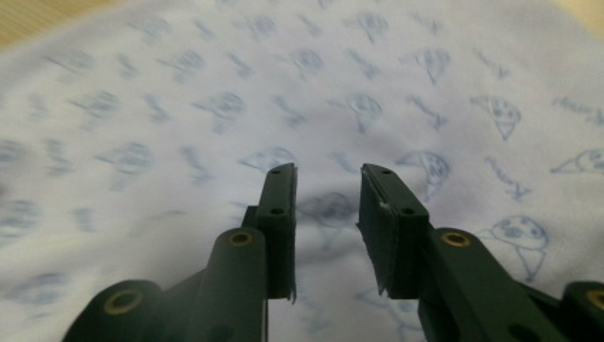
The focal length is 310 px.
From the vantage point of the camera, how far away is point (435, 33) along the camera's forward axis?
0.21m

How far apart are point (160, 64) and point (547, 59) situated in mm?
248

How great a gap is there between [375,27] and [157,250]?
0.637 feet

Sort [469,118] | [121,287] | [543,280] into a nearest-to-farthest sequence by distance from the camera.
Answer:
[121,287], [543,280], [469,118]

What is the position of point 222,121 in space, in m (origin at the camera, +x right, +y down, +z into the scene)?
(-0.045, -0.028, 0.178)

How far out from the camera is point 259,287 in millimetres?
55

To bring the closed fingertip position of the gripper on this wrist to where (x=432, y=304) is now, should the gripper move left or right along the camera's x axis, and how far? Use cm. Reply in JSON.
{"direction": "right", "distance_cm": 2.0}

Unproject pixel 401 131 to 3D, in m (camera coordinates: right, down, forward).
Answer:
(0.054, -0.021, 0.169)

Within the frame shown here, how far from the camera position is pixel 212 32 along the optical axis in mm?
222

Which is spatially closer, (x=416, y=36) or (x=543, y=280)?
(x=543, y=280)

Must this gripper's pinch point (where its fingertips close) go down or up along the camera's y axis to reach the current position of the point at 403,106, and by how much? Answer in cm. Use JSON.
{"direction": "up", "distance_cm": 4.4}

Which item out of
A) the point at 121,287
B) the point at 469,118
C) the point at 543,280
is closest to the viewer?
the point at 121,287

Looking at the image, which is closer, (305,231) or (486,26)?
(305,231)

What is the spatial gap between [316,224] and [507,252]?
8.4cm

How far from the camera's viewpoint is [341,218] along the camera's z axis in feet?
0.48

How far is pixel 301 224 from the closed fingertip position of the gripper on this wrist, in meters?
0.04

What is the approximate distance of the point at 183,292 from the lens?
2.37 inches

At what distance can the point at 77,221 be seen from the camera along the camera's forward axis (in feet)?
0.49

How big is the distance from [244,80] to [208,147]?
0.175 feet

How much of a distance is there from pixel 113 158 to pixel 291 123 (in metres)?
0.10

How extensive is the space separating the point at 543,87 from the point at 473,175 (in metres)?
0.08

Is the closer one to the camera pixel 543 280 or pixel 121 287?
pixel 121 287

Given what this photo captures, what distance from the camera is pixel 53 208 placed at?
155 millimetres

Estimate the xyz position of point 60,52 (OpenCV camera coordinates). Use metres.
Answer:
(-0.174, -0.086, 0.222)

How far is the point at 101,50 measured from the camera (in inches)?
8.64

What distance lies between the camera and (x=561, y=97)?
0.571ft

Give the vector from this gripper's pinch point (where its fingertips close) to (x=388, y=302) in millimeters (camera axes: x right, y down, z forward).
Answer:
(27, 48, 15)
